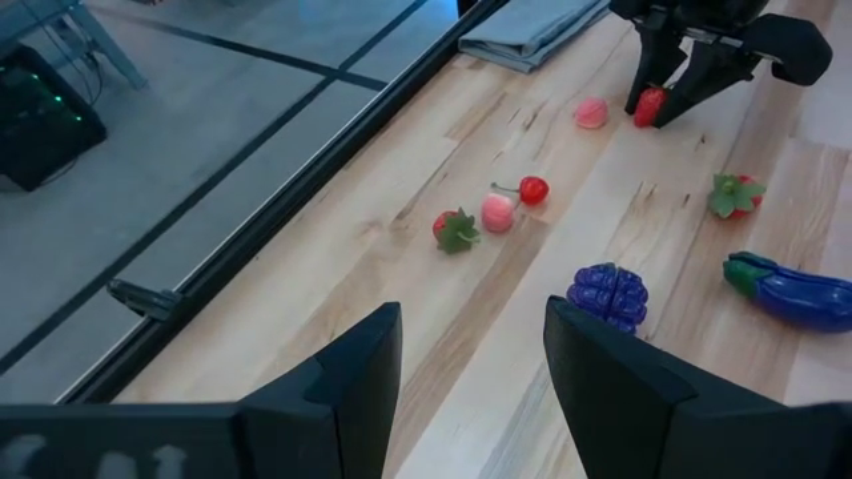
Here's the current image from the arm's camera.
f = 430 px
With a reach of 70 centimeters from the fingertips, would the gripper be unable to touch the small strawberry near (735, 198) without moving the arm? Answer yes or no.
no
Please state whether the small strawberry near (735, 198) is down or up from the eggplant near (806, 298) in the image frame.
up
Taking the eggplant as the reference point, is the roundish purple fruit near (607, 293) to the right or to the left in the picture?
left
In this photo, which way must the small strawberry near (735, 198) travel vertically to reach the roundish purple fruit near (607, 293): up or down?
down
